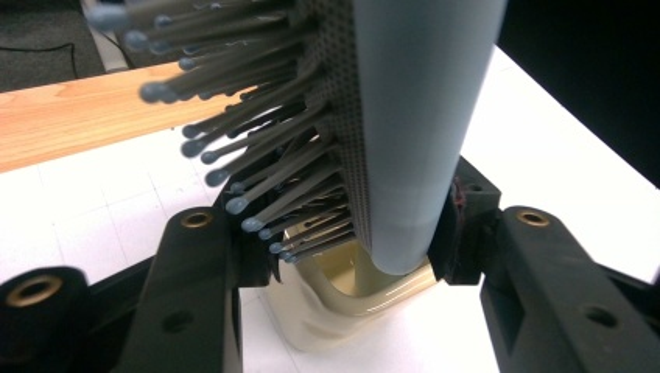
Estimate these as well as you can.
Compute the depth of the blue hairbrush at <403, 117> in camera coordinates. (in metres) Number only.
0.054
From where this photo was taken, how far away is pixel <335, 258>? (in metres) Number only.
0.229
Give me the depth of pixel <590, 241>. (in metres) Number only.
0.293
